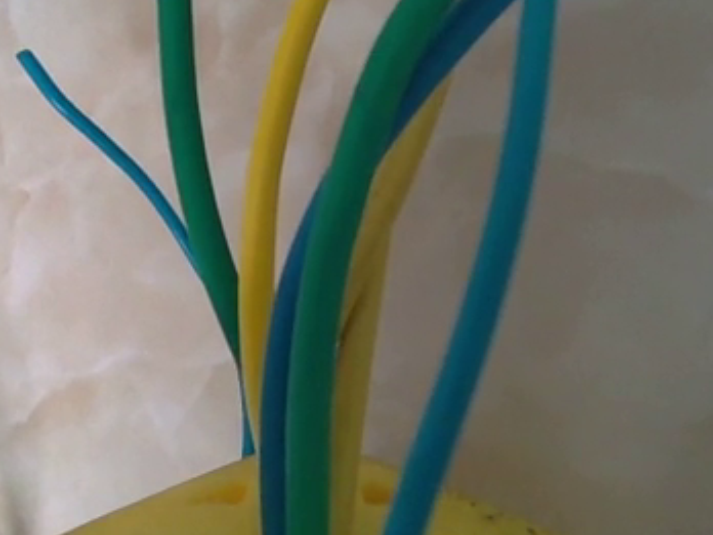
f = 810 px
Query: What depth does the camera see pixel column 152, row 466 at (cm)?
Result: 11.7 cm
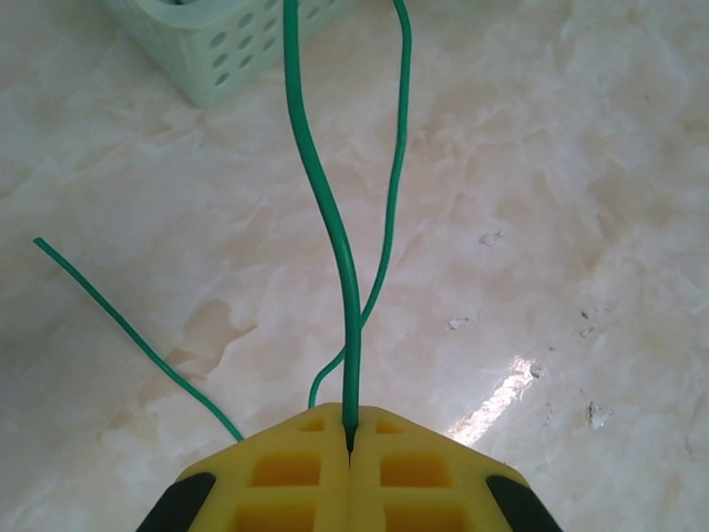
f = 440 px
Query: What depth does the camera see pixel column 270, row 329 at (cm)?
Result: 21.6 cm
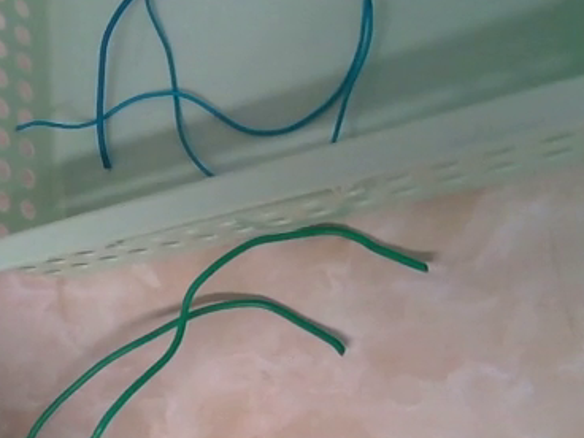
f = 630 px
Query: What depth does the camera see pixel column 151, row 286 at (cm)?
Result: 26.5 cm
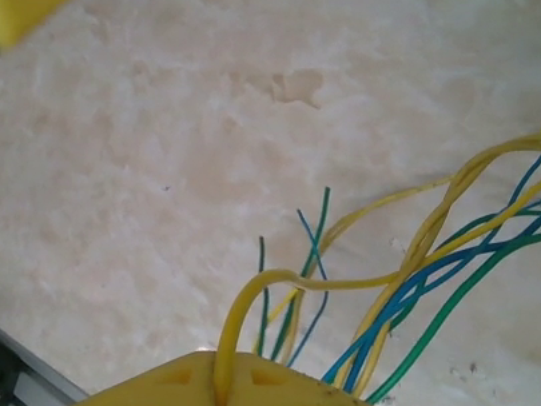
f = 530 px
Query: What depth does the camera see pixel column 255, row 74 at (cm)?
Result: 38.7 cm
